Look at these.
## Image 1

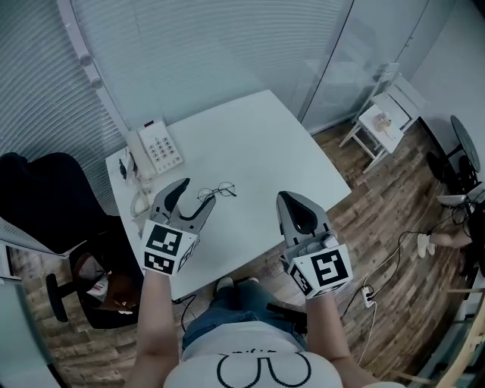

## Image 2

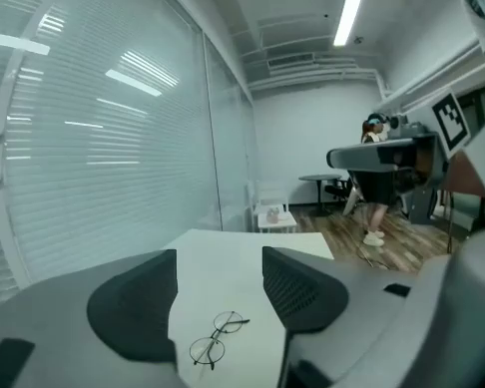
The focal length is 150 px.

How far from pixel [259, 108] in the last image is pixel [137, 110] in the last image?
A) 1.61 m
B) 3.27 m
B
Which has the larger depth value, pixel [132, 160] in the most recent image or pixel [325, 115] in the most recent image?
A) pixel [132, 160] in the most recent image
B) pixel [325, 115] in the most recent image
B
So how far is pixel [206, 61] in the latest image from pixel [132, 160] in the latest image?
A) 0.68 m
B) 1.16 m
B
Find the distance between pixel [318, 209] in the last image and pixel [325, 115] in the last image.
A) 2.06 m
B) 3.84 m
A
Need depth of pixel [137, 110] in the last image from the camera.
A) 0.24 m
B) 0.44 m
B
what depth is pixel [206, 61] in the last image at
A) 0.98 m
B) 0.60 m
A
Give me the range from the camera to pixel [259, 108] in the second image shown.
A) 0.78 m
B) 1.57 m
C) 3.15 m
C
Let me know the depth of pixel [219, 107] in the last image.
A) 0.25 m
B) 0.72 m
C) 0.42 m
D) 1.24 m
D
